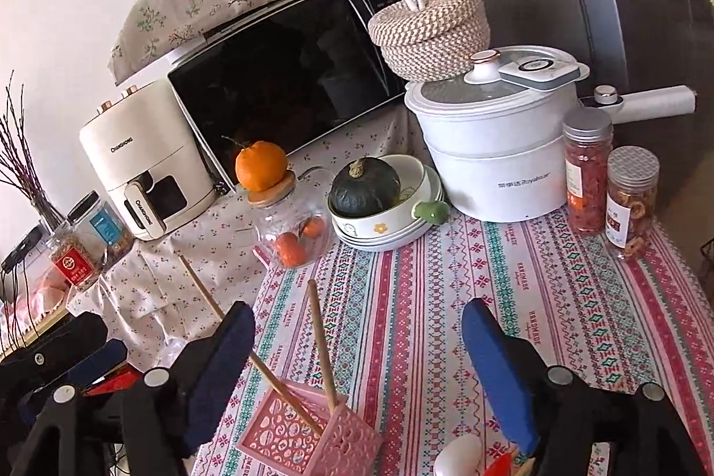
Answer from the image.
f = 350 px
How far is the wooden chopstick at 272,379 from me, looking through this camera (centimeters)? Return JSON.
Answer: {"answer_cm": 26.4}
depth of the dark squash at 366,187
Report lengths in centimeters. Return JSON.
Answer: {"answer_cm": 46.9}
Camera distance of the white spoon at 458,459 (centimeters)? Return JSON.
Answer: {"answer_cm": 23.4}
